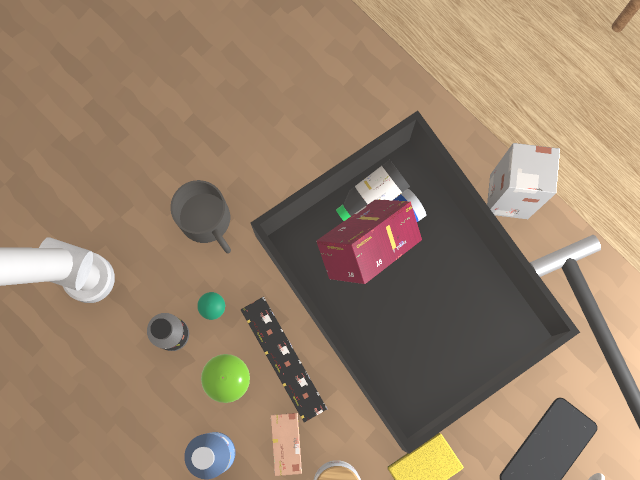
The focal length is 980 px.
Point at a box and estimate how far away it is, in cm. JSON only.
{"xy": [283, 359], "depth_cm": 148.1}
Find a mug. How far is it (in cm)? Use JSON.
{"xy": [201, 212], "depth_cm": 155.1}
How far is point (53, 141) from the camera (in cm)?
157.5
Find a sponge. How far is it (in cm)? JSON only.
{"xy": [427, 462], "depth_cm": 145.9}
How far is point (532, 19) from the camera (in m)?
2.372
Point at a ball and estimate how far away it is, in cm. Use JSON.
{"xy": [211, 305], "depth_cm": 148.7}
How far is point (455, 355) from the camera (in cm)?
151.3
